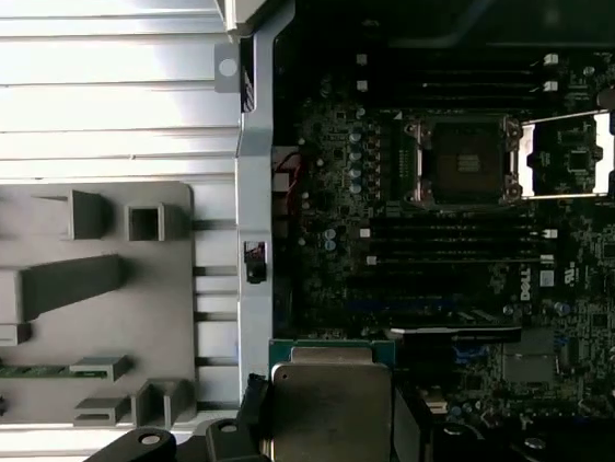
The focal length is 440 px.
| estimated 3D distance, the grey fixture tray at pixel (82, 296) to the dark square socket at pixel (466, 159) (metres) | 0.31 |
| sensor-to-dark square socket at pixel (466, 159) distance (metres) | 0.35 |
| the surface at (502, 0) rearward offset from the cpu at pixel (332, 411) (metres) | 0.14 |
